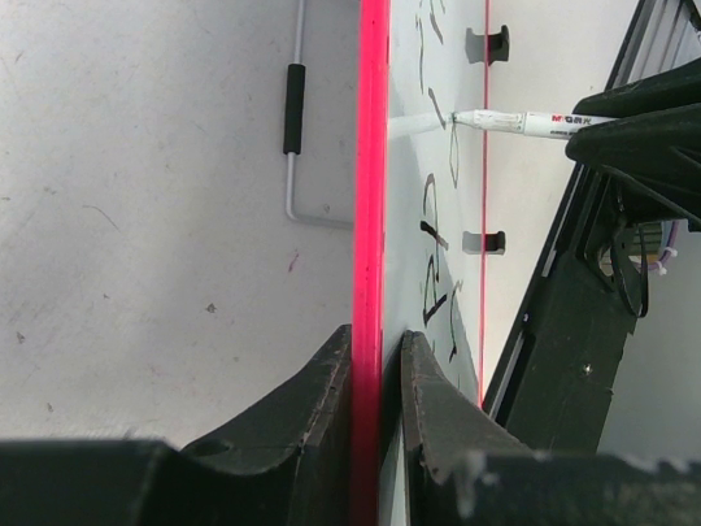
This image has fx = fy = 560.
Suppose the black grip seen at (296, 103) was the goal and the gripper had been traveling to the left as the camera sees it. Has it overshot or stopped short?

stopped short

Suppose the marker seen at (513, 122) slid a tiny bit right within the picture. Would its on-screen distance from the black grip seen at (296, 103) grow?

yes

If a perception system reported the marker seen at (513, 122)'s side relative to the gripper in the camera view without error, which side would it report, right or left?

right

